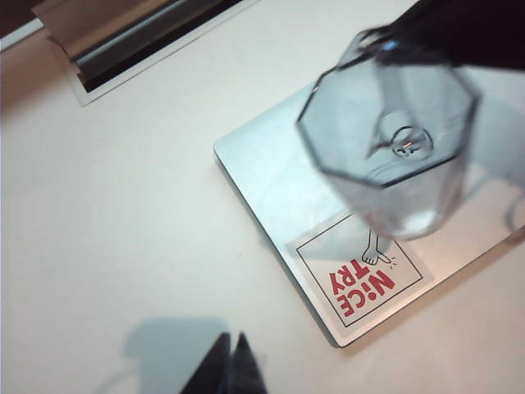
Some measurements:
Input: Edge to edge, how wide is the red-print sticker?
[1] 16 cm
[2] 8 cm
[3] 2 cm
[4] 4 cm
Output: 2
